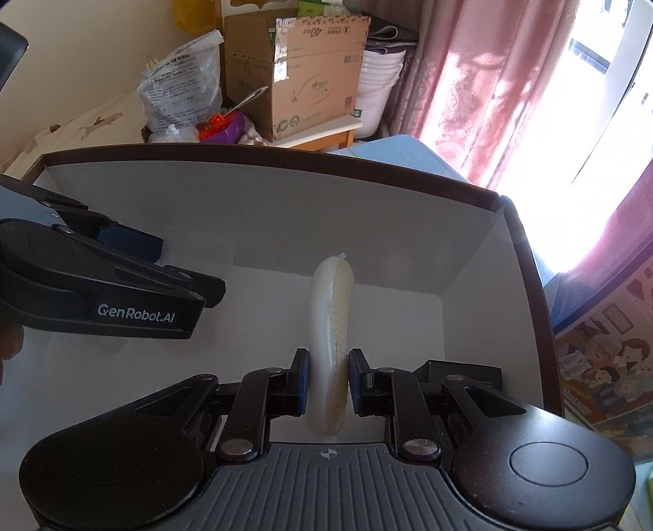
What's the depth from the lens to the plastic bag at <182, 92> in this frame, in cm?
75.4 cm
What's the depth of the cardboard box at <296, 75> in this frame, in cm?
80.9 cm
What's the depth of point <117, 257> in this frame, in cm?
10.2 cm
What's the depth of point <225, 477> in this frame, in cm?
4.5 cm
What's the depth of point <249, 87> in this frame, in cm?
83.3 cm
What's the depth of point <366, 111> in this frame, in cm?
120.1 cm
